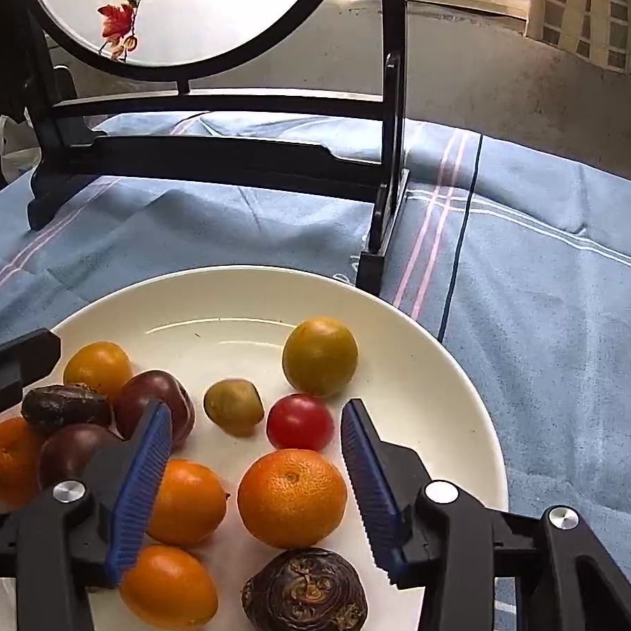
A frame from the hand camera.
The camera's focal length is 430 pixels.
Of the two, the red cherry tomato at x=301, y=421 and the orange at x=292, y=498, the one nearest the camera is the orange.
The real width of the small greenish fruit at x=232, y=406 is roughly 3 cm.
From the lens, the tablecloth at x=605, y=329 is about 23 cm away.
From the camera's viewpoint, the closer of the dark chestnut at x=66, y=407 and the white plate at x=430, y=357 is the dark chestnut.
